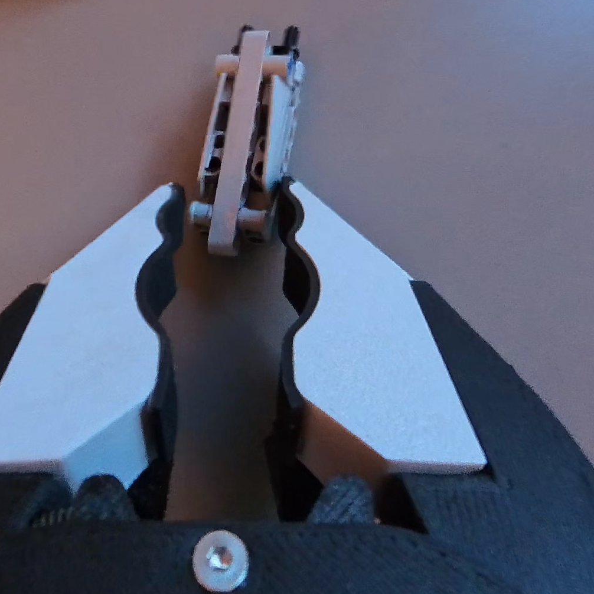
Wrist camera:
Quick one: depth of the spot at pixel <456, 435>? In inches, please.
2.9 in.
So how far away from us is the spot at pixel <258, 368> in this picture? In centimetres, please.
14.6 cm.
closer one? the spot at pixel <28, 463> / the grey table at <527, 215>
The spot at pixel <28, 463>.
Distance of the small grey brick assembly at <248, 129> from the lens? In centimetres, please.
13.6 cm.
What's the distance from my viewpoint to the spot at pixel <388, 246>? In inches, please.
5.8 in.
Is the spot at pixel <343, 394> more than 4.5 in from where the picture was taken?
Nope.
